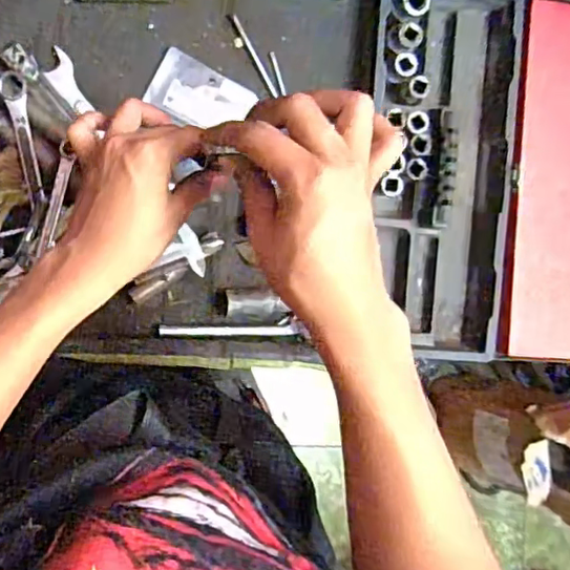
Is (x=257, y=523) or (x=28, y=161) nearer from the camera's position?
(x=257, y=523)

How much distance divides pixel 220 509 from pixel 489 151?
19.73 inches

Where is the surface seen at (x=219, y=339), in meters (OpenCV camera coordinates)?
(-0.067, 0.051, 0.604)

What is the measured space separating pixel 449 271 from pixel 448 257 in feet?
0.049

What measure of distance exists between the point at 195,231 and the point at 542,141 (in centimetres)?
39.1

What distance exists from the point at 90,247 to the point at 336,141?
0.560 feet

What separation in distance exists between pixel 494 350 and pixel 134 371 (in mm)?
379

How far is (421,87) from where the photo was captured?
63.4 cm

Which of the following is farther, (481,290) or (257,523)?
(481,290)

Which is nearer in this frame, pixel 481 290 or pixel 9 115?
pixel 9 115

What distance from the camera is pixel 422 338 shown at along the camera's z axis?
2.252 ft

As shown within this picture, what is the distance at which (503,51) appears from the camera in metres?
0.688

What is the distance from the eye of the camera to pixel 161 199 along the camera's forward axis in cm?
40.7

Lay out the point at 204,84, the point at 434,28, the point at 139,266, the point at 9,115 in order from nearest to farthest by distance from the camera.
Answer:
the point at 139,266, the point at 9,115, the point at 204,84, the point at 434,28

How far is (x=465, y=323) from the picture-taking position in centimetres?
70.6

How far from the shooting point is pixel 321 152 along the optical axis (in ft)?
1.149

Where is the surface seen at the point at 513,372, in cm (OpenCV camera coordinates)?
(47.8, 18.0, 148.4)

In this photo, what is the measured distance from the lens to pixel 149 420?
41.9cm

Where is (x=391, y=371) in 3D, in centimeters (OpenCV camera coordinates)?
(5.6, 4.7, 37.0)

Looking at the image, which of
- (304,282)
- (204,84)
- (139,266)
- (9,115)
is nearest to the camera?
(304,282)

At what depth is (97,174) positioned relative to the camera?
40.0 centimetres

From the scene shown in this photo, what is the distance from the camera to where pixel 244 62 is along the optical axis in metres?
0.606

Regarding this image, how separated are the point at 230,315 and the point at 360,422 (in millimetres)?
264
